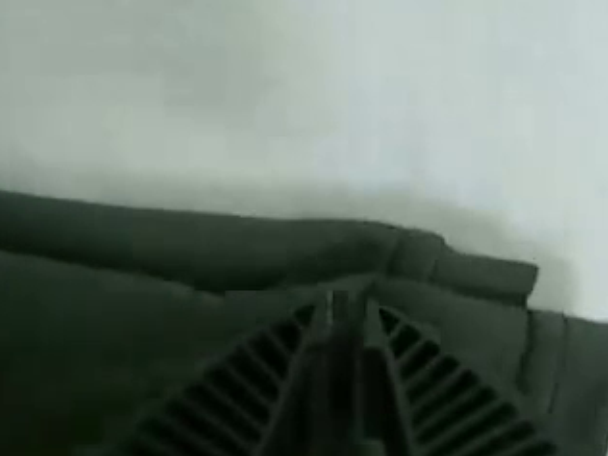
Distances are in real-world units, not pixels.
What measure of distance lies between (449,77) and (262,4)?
0.116 feet

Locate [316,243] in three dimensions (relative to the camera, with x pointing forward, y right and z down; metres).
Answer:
(0.160, 0.002, 0.003)

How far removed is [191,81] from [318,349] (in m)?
0.061

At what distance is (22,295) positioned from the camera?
0.531ft

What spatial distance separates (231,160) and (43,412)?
5.7cm

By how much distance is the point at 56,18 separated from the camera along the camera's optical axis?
0.523 ft

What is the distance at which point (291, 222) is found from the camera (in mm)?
163

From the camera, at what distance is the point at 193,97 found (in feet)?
0.526

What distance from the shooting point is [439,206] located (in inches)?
6.29

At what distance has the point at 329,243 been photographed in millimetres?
160

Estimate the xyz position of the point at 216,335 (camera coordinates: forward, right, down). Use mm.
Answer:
(160, -16, 19)

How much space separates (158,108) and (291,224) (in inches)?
1.26

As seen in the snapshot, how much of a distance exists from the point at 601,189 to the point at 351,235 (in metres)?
0.047

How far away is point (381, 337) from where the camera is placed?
121 mm

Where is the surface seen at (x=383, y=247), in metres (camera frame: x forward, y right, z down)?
(0.159, 0.015, 0.004)

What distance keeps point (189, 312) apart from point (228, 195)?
2.3 cm

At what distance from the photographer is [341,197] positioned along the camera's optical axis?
16.2 centimetres

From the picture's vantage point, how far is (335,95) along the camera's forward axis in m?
0.156
